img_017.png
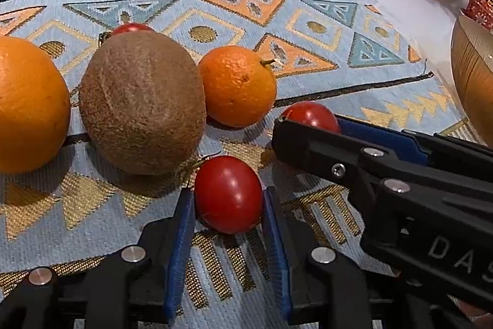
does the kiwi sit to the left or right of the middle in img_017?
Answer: left
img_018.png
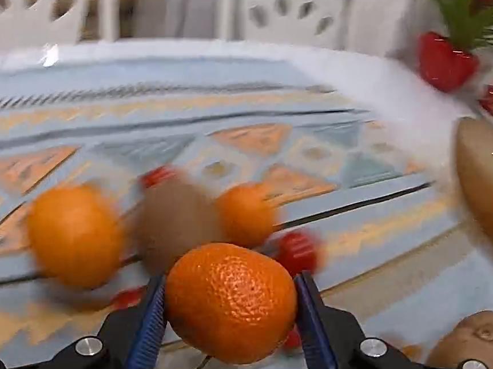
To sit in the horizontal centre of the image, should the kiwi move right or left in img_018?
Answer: left
